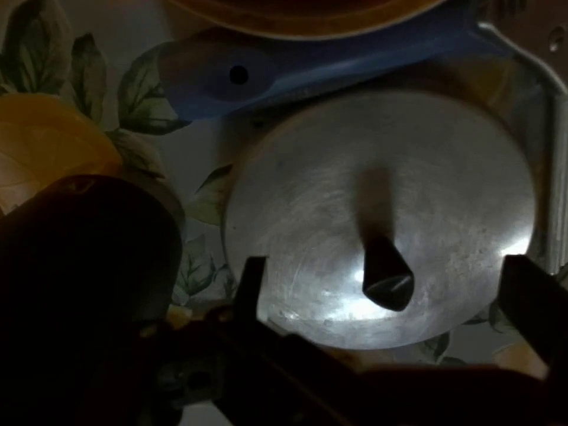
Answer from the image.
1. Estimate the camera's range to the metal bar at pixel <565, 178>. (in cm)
20.0 centimeters
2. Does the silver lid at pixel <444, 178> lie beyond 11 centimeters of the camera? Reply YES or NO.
YES
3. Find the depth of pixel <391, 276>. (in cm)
17.5 centimeters
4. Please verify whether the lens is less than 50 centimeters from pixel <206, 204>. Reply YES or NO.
YES
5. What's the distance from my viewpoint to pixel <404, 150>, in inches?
7.1 inches
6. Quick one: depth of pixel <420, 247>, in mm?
204 millimeters
